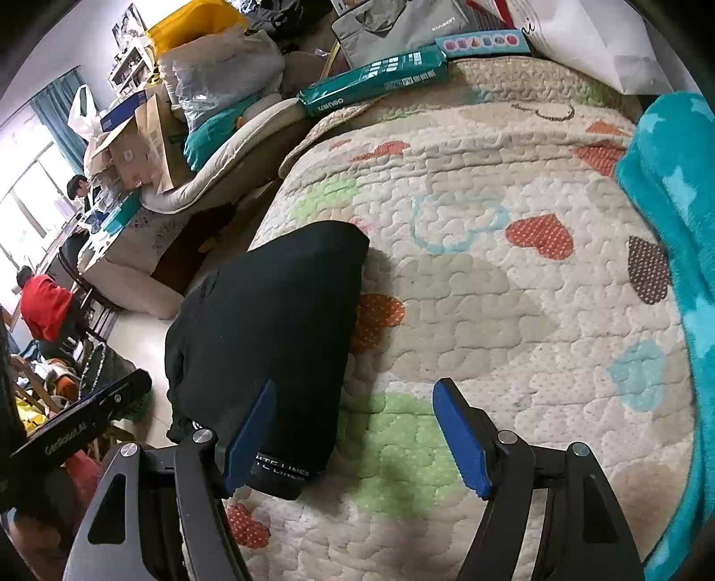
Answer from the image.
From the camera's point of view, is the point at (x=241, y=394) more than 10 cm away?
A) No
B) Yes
B
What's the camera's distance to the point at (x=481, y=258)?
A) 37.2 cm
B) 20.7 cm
B
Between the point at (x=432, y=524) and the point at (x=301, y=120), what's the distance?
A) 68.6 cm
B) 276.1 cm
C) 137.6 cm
A
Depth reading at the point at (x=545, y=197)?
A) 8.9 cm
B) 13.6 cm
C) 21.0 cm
C
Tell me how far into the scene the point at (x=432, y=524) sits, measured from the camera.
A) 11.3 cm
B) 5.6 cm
A
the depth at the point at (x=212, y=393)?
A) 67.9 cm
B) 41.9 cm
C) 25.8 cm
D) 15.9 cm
D
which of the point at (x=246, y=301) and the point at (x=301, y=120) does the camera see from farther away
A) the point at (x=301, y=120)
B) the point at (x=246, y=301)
A
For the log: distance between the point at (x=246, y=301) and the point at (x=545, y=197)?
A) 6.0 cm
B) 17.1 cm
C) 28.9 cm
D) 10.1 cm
C
